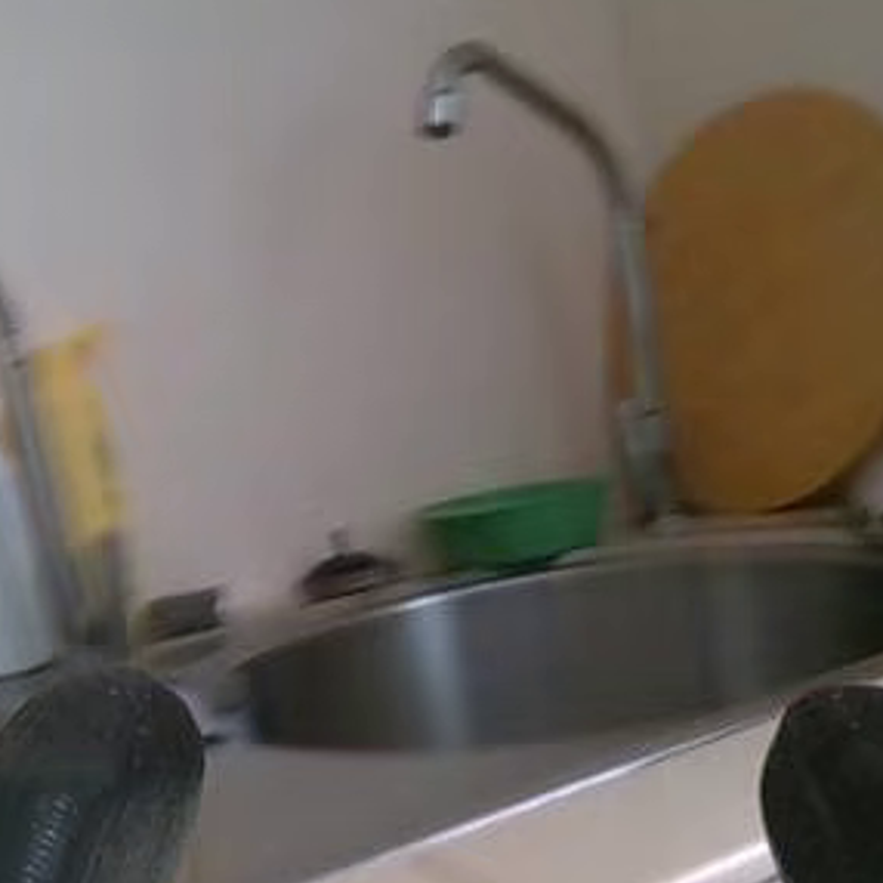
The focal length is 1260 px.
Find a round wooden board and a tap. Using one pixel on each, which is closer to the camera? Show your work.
Round wooden board: at (785, 217), depth ~ 86.5 cm
Tap: at (443, 109), depth ~ 74.7 cm
Comparison: 74.7 < 86.5
Answer: tap
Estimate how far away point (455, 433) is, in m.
0.937
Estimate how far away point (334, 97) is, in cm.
88.5
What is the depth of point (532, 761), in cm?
41.0
